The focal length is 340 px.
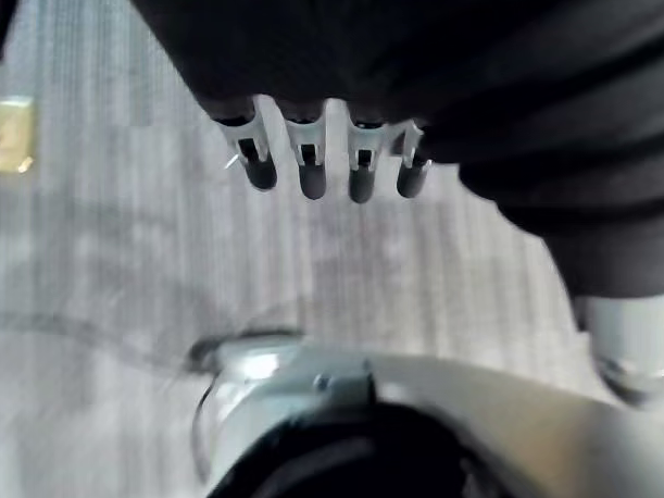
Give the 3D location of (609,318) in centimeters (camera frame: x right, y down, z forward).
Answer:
(7.0, 1.8, 8.4)

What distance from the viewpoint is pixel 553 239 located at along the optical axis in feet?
0.26

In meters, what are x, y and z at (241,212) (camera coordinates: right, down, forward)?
(-0.173, -0.069, 0.660)

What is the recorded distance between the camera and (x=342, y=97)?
0.280 ft

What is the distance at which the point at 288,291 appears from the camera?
66.4 cm

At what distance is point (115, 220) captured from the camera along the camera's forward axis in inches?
23.92

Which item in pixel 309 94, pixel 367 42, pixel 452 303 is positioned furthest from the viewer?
pixel 452 303

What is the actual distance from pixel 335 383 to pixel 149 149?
62.6 centimetres

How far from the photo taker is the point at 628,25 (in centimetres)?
4.1

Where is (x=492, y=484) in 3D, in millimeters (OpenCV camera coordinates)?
(51, 75, 103)

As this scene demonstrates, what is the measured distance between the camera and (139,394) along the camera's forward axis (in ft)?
1.89

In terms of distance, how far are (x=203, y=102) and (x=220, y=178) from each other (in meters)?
0.58

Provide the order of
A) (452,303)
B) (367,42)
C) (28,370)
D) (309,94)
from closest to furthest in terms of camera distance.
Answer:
(367,42) < (309,94) < (28,370) < (452,303)

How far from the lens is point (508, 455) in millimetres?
95

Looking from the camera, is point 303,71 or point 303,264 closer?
point 303,71

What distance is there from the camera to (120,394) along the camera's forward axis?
0.57 m

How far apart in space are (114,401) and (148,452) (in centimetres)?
10.7

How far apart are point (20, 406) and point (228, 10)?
0.73 metres

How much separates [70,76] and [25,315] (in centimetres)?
41.5

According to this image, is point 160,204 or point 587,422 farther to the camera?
point 160,204

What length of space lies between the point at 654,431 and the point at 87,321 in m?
0.69

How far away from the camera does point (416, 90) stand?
6.8 centimetres

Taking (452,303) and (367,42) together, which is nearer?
(367,42)
